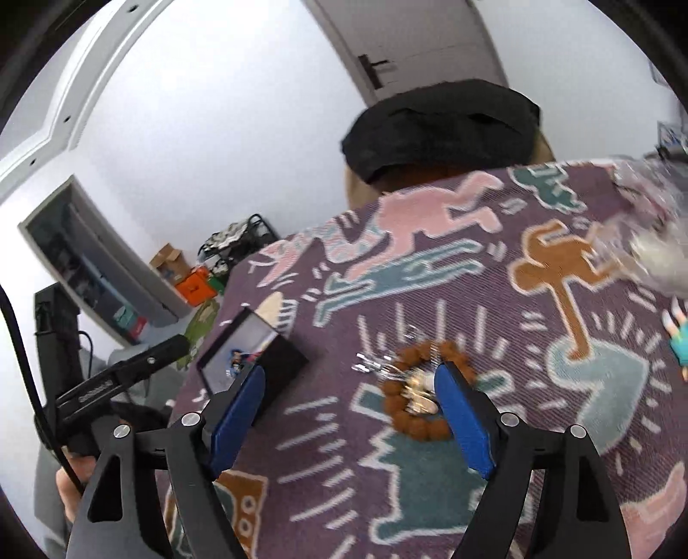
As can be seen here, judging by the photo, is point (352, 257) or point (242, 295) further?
point (242, 295)

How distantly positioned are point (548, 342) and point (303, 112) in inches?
65.66

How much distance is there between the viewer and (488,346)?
0.220 meters

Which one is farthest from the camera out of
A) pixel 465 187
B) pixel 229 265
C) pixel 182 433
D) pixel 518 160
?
pixel 229 265

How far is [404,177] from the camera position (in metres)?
0.571

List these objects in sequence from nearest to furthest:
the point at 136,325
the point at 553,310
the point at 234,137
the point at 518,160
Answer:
the point at 553,310
the point at 518,160
the point at 234,137
the point at 136,325

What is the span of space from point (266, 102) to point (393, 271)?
1.567 m

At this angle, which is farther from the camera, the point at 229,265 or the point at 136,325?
the point at 136,325

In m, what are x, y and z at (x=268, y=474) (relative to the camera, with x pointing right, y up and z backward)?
(-0.085, -0.190, -0.227)

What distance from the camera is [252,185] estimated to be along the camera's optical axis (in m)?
1.690

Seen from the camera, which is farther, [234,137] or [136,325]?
[136,325]

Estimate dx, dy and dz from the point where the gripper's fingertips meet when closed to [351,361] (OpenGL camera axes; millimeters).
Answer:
(3, -35, -155)

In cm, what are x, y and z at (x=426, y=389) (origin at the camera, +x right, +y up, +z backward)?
(6.6, -7.9, -20.8)

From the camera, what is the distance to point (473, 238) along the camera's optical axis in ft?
1.049

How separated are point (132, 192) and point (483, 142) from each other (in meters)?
2.625

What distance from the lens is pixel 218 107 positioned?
124.5cm

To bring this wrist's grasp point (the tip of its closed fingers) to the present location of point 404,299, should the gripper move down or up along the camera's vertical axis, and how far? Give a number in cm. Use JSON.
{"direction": "up", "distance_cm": 3.3}

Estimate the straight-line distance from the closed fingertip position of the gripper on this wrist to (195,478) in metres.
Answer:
0.091

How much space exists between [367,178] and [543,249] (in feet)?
1.354

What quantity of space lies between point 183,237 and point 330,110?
1700mm

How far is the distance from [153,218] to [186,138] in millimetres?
918

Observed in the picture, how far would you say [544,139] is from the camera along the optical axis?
0.393 metres

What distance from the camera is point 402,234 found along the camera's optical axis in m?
0.395

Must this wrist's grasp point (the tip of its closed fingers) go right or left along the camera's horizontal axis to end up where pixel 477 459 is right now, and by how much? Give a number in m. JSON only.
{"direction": "right", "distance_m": 0.039}

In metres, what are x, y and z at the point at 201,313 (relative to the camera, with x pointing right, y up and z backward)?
(-1.465, -0.171, -2.353)

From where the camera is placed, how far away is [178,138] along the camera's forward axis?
1.374 metres

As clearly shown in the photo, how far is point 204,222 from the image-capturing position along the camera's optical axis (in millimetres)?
1937
